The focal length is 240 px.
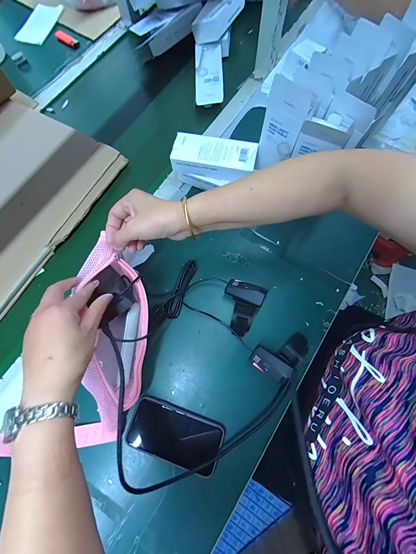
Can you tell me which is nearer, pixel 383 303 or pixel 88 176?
pixel 88 176

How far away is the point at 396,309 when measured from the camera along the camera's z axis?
3.787ft

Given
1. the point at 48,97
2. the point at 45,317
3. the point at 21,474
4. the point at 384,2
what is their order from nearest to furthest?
the point at 21,474 → the point at 45,317 → the point at 384,2 → the point at 48,97

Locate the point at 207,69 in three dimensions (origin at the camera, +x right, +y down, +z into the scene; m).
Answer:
(-0.001, -0.518, 0.607)

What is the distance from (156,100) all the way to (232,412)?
860mm

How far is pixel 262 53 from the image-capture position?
0.602 metres

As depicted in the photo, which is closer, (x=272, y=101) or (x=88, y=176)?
(x=272, y=101)

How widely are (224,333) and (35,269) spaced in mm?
403

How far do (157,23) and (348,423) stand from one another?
0.970 m

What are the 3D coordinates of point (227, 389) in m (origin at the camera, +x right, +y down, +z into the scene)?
(0.034, 0.198, 0.427)

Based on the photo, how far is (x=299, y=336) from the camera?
1.424ft

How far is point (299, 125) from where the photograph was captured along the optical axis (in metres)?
0.382

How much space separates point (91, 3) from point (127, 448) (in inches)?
45.14

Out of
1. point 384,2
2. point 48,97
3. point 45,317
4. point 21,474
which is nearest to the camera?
point 21,474

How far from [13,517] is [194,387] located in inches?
10.41

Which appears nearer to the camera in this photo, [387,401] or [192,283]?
[387,401]

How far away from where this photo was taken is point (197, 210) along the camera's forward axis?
12.42 inches

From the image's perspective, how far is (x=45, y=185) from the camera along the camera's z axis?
20.83 inches

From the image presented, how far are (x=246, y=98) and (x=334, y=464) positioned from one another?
72.3 centimetres

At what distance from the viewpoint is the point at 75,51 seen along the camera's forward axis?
0.704 meters

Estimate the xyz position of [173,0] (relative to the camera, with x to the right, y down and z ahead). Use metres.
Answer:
(-0.093, -0.738, 0.649)

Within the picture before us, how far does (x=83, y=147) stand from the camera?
0.548 m

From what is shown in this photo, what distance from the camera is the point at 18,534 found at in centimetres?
19.1
